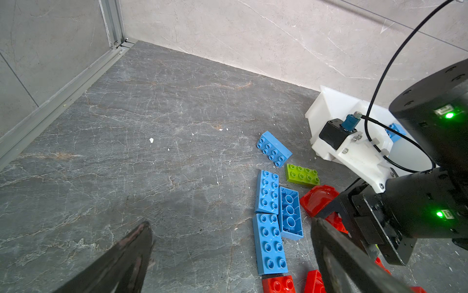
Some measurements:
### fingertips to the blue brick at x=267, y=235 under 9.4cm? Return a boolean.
False

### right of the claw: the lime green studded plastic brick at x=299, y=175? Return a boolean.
True

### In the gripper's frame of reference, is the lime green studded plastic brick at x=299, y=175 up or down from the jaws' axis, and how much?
10.3cm down

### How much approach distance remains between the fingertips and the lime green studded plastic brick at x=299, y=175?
18.1cm

